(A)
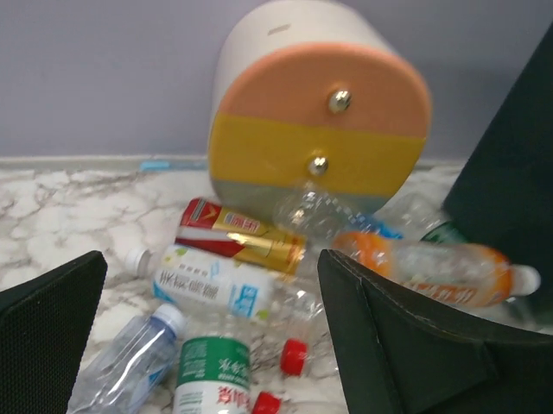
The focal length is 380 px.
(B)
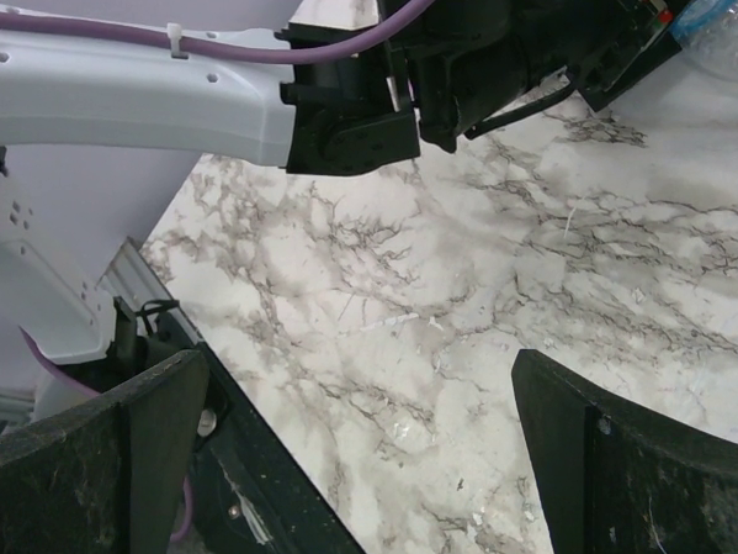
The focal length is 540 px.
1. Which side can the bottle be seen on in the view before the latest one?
left
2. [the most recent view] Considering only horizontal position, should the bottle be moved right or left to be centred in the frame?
left
